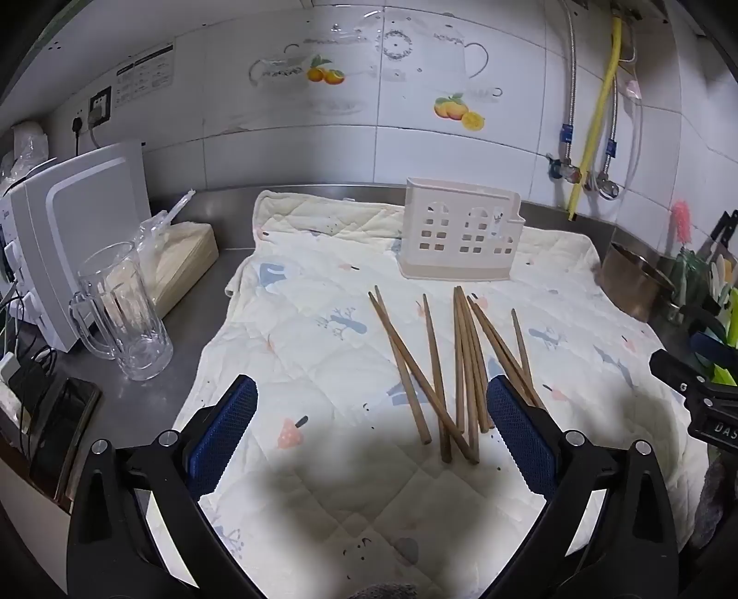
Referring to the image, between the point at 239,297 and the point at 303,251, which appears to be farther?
the point at 303,251

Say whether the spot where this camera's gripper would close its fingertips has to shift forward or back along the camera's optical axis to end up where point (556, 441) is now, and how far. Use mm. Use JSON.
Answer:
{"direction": "back", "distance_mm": 69}

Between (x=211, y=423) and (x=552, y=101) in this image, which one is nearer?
(x=211, y=423)

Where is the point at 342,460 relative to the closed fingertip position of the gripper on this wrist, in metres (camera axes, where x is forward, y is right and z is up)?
(0.061, -0.022, -0.089)

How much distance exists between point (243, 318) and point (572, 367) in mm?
410

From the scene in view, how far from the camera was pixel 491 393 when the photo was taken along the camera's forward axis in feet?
0.340

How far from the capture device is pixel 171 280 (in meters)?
0.330

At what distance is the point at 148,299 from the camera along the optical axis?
0.783ft

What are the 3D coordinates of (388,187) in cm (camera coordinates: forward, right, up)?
(47.4, 2.9, 19.3)

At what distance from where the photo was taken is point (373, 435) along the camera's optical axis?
213 mm

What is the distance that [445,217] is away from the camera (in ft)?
1.235

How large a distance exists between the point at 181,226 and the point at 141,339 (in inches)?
10.10

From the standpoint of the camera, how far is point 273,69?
35.5cm

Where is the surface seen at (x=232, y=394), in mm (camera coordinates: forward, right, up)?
(89, -50, -35)

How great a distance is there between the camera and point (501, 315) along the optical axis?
362mm

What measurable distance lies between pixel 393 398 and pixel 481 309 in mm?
195

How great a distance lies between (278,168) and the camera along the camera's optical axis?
18.30 inches

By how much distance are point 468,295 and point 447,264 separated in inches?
2.27

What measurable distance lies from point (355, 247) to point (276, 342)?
9.71 inches

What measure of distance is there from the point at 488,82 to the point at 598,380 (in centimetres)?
52.3

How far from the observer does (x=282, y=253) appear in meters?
0.454

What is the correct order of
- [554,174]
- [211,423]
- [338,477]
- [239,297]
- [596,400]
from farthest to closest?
[554,174] > [239,297] > [596,400] > [338,477] > [211,423]

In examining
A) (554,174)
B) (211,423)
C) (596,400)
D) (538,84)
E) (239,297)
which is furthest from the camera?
(554,174)

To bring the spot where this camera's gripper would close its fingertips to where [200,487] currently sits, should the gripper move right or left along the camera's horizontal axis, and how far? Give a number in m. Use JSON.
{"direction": "left", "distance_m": 0.048}

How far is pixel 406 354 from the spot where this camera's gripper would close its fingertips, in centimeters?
16.7

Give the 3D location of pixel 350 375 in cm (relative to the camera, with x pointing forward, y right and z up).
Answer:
(26.7, -2.1, -7.5)

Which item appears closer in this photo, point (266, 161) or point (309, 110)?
point (309, 110)
